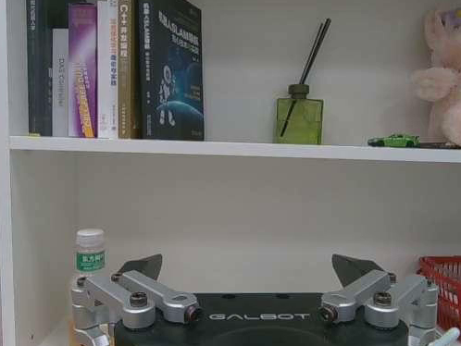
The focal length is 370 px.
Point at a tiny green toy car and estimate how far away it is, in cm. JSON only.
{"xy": [401, 141], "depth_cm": 61.6}
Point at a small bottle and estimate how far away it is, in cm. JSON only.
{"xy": [298, 126], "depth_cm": 71.2}
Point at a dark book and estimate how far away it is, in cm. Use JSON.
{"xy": [170, 66], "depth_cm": 60.2}
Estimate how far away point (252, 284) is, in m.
0.780
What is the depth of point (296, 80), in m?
0.738
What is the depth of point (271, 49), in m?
0.729
